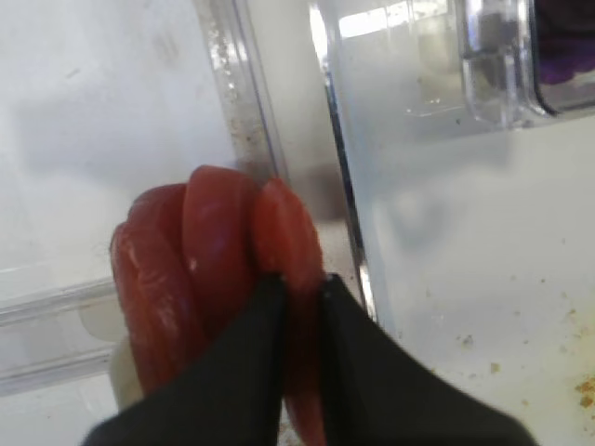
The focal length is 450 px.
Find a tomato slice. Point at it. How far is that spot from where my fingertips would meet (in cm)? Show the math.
Where the fingertips would meet: pixel (302, 306), depth ≈ 12.1 cm
Tomato slice: pixel (221, 194), depth ≈ 13.2 cm
Forward = object depth − fingertip depth = 13.2 − 12.1 = 1.1 cm
Right of the fingertips ≈ -2.3 cm
Down from the fingertips ≈ -3.0 cm
Distance = √(forward² + right² + down²) = √(1.1² + (-2.3)² + (-3.0)²) = 3.9 cm
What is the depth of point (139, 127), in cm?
16.4
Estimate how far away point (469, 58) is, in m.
0.118
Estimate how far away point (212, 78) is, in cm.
16.0
